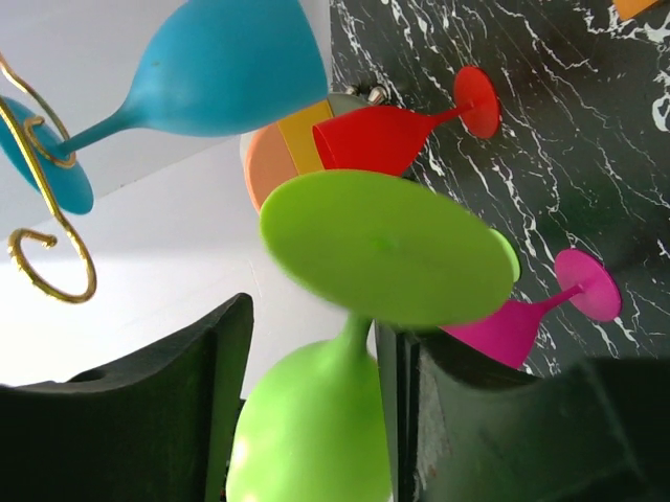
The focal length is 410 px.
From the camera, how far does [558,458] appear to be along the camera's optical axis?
43 mm

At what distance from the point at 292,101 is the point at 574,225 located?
0.274 meters

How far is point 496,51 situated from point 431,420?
367 mm

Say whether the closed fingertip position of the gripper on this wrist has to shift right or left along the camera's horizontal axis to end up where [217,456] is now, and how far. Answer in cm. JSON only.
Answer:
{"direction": "left", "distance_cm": 2.2}

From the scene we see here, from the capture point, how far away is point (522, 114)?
1.184 feet

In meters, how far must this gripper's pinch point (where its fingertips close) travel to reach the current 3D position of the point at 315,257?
0.045

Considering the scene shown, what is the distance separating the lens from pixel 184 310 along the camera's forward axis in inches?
32.66

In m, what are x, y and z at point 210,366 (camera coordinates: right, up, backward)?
(-0.030, -0.027, -0.098)

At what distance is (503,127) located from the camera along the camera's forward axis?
1.298 feet

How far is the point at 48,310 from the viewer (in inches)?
32.92

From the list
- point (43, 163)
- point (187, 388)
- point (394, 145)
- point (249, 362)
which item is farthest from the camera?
point (249, 362)

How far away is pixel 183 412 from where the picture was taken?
0.079 m

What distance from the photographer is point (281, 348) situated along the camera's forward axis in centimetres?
80.5

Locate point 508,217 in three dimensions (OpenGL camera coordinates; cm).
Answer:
(19.4, 4.3, -46.0)

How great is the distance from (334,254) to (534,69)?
0.998 feet

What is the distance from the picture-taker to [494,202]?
0.473 metres

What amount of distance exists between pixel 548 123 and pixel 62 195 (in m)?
0.354

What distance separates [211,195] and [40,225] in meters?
0.383

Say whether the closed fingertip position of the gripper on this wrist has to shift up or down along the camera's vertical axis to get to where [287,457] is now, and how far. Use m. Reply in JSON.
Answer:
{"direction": "down", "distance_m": 0.059}

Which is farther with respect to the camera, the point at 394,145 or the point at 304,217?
the point at 394,145

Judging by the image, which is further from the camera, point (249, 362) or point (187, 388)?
point (249, 362)

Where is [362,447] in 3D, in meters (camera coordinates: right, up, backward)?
(0.010, -0.071, -0.151)

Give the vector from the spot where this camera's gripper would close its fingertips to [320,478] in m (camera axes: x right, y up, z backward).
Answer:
(0.003, -0.065, -0.001)

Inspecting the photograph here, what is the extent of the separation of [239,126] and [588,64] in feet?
0.777

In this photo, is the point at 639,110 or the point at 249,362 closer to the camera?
the point at 639,110

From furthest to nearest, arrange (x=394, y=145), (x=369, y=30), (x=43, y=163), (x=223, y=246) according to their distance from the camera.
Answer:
(x=223, y=246), (x=369, y=30), (x=394, y=145), (x=43, y=163)

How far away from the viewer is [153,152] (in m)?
0.859
